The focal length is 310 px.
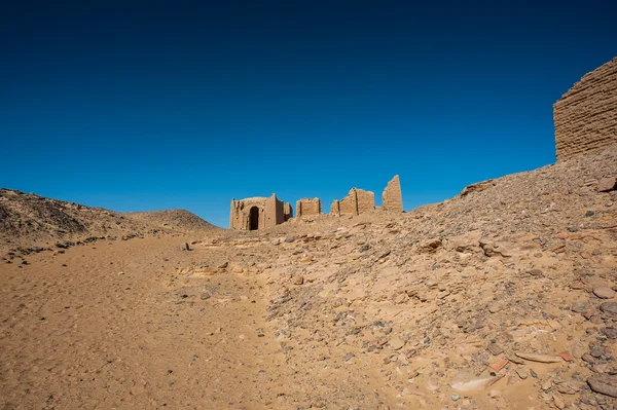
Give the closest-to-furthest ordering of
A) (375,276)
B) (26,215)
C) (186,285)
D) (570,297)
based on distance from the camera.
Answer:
(570,297) < (375,276) < (186,285) < (26,215)

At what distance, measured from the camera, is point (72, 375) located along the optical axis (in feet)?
21.2

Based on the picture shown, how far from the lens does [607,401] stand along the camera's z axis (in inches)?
125

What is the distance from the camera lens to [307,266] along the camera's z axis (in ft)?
37.4

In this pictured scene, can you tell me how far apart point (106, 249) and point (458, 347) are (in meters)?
18.8

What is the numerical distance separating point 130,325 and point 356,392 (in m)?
7.08

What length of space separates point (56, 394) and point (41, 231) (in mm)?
16886

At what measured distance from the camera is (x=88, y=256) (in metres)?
15.9

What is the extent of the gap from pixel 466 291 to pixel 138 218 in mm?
34263

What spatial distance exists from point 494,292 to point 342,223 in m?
14.9

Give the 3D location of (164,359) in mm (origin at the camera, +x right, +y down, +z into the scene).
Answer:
(-3329, 3554, 7219)

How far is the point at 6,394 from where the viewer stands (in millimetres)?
5785

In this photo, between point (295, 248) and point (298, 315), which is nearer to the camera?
point (298, 315)

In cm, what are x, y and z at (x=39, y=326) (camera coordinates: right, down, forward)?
(-745, 336, 868)

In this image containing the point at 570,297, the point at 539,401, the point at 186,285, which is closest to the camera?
the point at 539,401

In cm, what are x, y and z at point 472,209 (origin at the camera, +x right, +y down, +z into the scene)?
(502, 13, 959)

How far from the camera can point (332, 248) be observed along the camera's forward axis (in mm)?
12352

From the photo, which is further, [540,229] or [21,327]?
[21,327]

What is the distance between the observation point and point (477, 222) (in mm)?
8234

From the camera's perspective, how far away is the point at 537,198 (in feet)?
26.9

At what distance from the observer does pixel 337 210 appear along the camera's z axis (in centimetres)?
2500

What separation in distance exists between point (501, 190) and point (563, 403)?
8322 millimetres

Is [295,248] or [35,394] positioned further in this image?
[295,248]
